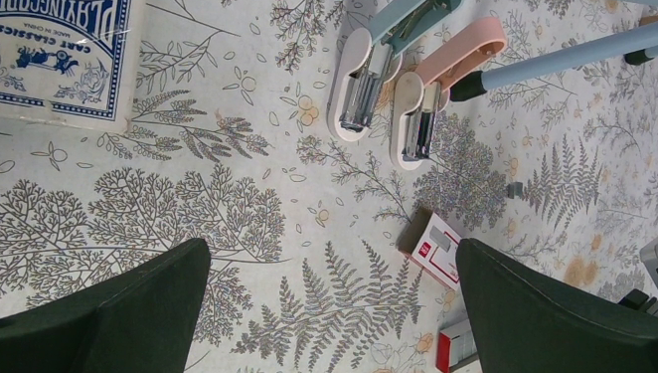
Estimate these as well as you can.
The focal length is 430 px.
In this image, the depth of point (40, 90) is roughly 17 cm.
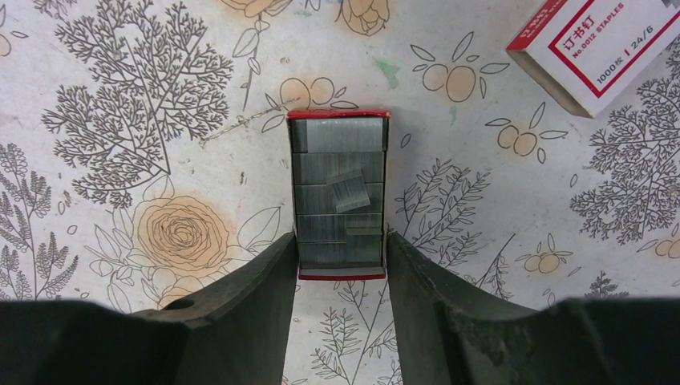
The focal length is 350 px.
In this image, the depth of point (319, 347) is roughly 18 cm.
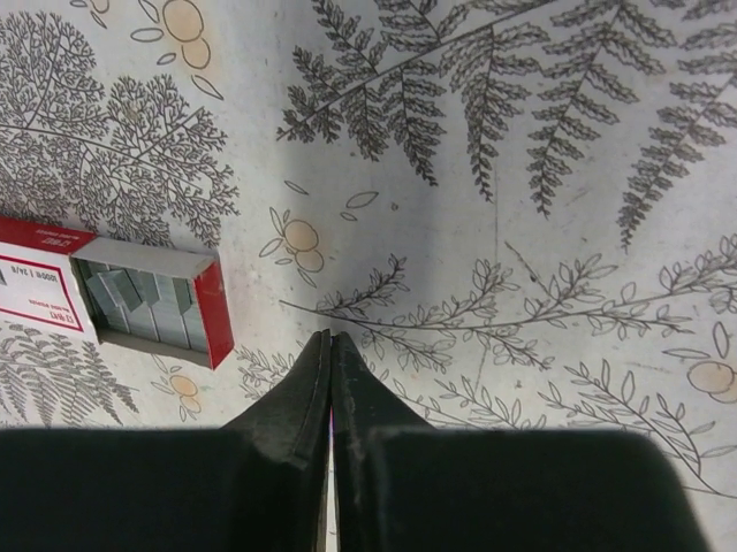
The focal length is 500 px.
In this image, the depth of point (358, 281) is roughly 14 cm.
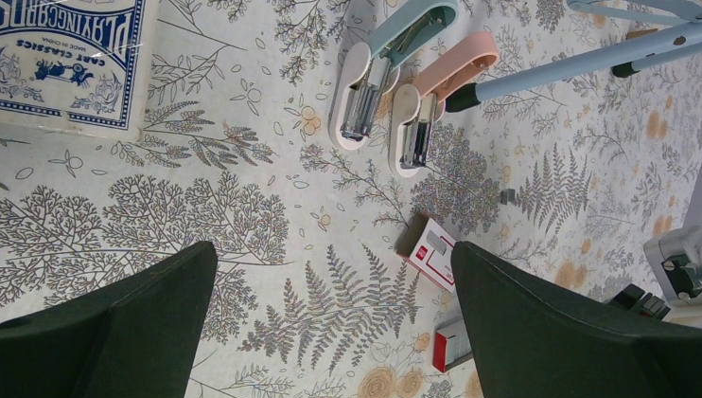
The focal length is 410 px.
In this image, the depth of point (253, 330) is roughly 26 cm.
